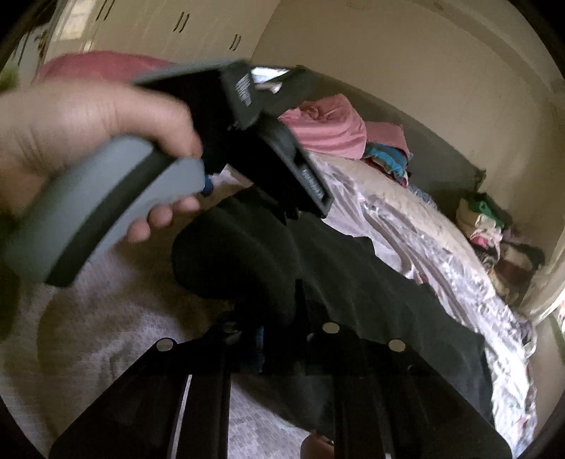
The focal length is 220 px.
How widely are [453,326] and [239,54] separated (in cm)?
289.6

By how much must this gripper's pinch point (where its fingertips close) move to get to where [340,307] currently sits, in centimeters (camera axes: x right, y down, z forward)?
(4.7, 2.4, 3.3)

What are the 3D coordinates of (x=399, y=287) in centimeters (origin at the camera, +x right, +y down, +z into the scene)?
(14.4, 6.7, 22.9)

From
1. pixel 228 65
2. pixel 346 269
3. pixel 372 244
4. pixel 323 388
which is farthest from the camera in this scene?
pixel 372 244

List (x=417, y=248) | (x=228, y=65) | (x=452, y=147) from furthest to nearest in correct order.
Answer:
(x=452, y=147), (x=417, y=248), (x=228, y=65)

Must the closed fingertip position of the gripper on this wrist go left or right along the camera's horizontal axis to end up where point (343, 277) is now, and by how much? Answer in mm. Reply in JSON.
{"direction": "right", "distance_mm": 57}

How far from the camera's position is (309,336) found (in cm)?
7.3

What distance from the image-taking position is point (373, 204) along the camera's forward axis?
567mm

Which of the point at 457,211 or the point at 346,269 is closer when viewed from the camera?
the point at 346,269

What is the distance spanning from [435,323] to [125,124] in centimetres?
32.7

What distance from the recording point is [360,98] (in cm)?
165.5

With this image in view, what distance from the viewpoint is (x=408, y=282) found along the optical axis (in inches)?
9.45

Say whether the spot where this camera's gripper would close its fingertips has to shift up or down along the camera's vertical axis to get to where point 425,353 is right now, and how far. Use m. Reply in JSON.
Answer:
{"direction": "down", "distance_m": 0.084}

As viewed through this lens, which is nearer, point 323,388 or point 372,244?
point 323,388

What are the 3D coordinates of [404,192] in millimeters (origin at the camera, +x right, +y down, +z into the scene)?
(808, -253, 1233)

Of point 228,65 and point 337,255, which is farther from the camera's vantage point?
point 337,255

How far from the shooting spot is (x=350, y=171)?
3.055 ft

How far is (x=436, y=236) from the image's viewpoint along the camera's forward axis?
0.740m

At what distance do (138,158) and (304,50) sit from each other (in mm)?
2613

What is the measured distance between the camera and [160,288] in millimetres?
133

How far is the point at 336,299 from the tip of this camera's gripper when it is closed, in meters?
0.061

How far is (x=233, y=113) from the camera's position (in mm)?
85

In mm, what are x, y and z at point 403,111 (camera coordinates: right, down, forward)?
(1184, -1165, 1607)

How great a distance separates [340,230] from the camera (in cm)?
31.6

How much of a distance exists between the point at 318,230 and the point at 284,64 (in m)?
2.521

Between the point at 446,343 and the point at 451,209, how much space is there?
1932 millimetres

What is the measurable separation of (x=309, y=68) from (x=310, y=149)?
65.69 inches
